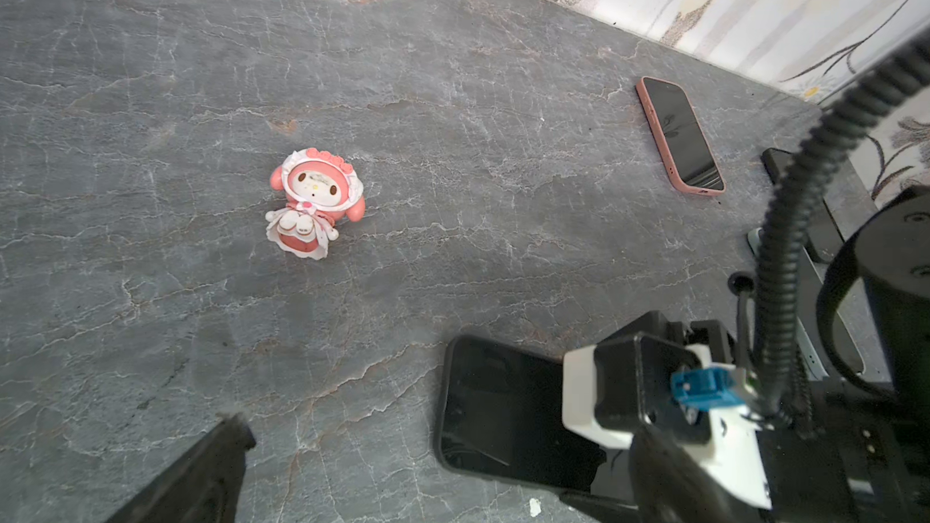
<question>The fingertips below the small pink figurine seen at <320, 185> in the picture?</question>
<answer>Yes.</answer>
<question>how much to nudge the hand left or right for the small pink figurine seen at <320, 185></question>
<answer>Left by 6.8 centimetres.</answer>
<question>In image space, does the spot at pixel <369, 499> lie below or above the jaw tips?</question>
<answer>Below.</answer>
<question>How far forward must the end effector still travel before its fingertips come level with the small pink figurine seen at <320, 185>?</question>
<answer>About 15.5 centimetres.</answer>
